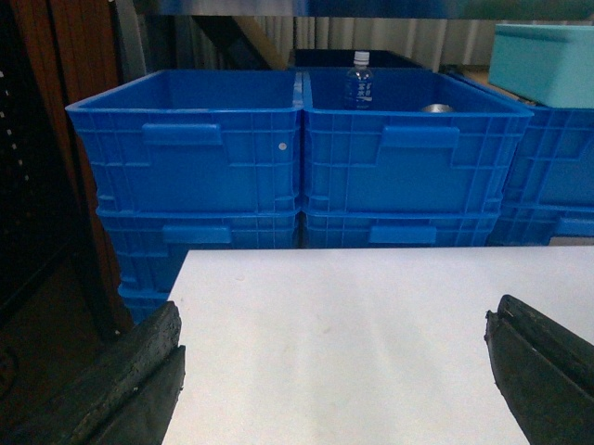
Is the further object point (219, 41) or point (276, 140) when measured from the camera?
point (219, 41)

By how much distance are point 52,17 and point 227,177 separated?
0.609 meters

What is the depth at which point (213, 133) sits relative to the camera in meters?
0.490

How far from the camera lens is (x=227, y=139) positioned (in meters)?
0.509

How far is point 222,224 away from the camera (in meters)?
0.576

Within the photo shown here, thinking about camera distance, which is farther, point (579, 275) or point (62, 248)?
point (62, 248)

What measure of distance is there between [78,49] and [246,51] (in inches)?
22.73

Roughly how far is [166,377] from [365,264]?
479 mm

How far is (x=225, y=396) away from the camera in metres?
0.362

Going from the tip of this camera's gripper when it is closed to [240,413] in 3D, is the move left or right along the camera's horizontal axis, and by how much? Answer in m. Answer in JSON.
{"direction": "left", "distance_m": 0.069}

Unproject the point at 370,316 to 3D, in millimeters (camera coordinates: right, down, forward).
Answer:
(80, 106, 463)

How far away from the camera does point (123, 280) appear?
635mm

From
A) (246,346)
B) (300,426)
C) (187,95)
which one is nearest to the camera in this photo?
(300,426)

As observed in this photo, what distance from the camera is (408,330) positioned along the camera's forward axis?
443mm

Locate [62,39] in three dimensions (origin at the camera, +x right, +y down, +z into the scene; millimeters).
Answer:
(-520, -410, 799)

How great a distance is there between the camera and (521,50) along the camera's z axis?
23.51 inches

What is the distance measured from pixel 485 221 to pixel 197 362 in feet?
1.552

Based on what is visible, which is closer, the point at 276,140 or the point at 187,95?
the point at 276,140

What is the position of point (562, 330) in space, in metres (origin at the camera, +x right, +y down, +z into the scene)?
(0.059, 0.023, 0.086)

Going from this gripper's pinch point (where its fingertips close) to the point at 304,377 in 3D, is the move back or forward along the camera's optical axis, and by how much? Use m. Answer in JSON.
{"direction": "forward", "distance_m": 0.282}

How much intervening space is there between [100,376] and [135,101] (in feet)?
2.224

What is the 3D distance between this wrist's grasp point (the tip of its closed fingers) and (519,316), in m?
0.044

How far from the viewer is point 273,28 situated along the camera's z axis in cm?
179.9

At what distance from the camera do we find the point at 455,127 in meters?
0.507

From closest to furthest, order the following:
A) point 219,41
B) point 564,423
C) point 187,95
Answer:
point 564,423 < point 187,95 < point 219,41

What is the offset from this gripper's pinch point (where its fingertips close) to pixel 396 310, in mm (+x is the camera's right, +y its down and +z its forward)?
(106, 78, 374)

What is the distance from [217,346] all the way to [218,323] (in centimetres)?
3.7
